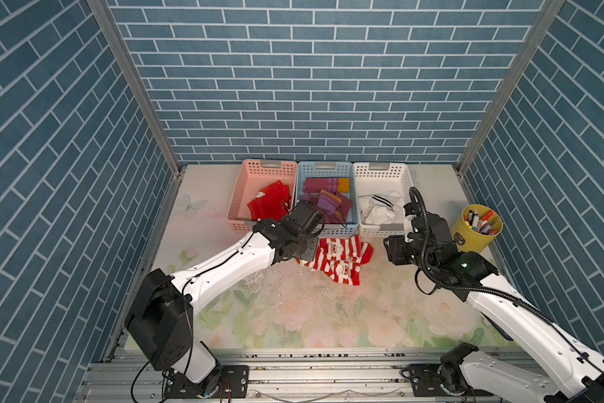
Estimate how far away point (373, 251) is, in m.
0.975
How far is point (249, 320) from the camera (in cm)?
85.3
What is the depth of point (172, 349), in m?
0.437
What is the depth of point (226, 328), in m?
0.840
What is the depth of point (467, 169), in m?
1.246
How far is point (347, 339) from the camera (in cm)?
82.5
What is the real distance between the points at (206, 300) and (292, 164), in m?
0.741
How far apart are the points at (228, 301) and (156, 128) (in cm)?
66.9
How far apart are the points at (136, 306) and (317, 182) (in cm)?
77.2
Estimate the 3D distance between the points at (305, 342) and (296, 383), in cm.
9.6
